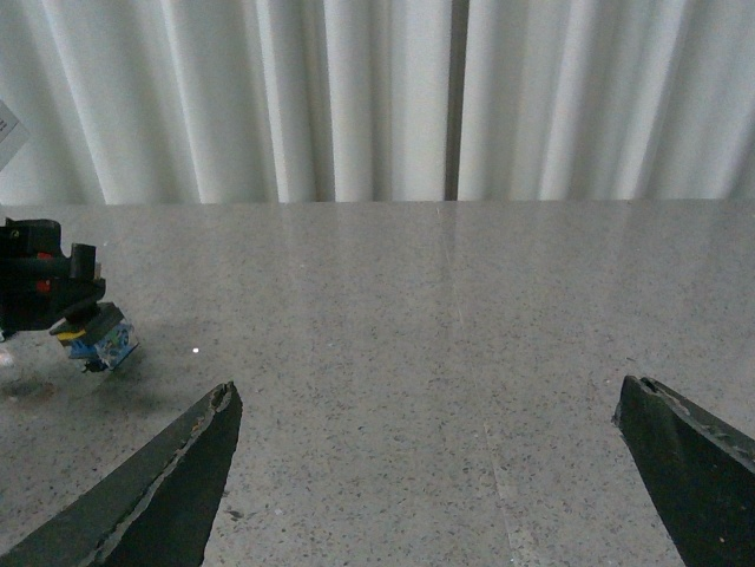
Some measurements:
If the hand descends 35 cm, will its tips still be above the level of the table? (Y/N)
N.
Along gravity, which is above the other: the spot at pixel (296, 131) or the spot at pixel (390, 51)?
The spot at pixel (390, 51) is higher.
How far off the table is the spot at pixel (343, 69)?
Its height is 16.8 cm.
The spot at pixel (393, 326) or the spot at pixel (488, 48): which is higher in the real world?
The spot at pixel (488, 48) is higher.
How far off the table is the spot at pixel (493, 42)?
Its height is 19.7 cm.
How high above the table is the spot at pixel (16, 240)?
It's 12.0 cm up.
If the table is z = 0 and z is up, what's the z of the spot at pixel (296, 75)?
It's 16.0 cm up.
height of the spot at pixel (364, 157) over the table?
It's 5.1 cm up.
